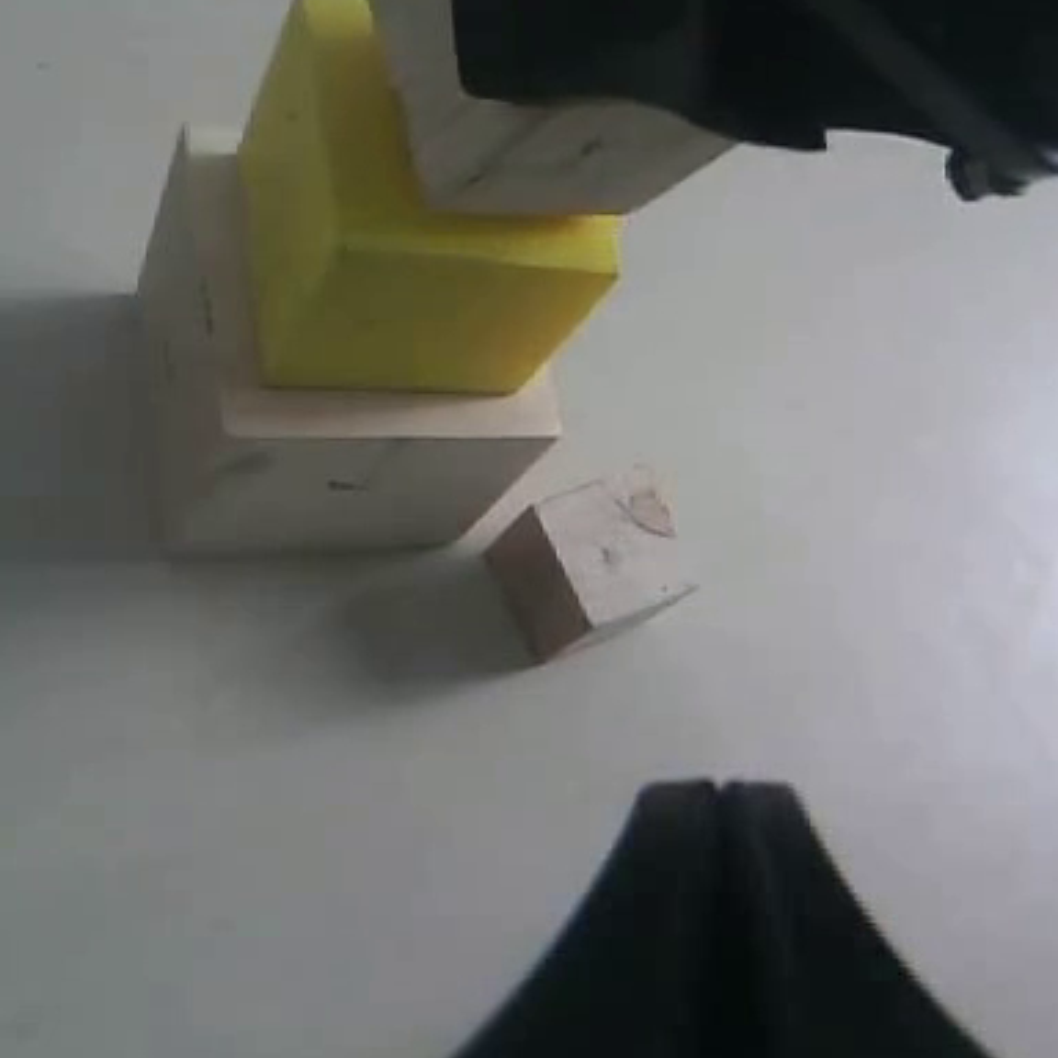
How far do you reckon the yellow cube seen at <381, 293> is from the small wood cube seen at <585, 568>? 4.7 inches
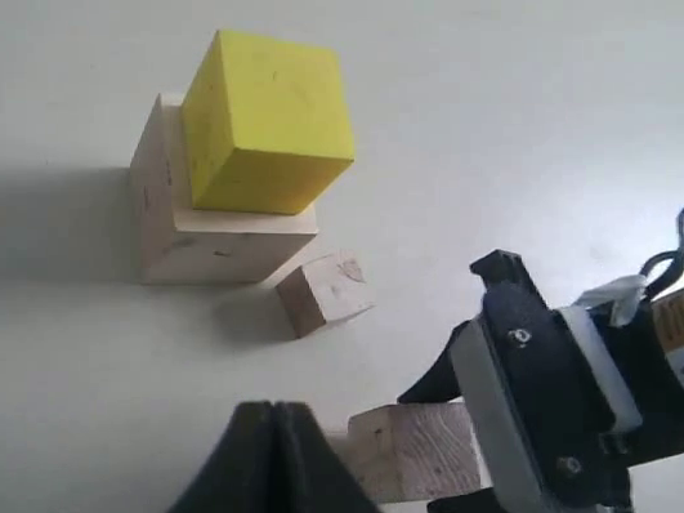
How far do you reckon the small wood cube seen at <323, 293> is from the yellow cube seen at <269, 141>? 5.1 inches
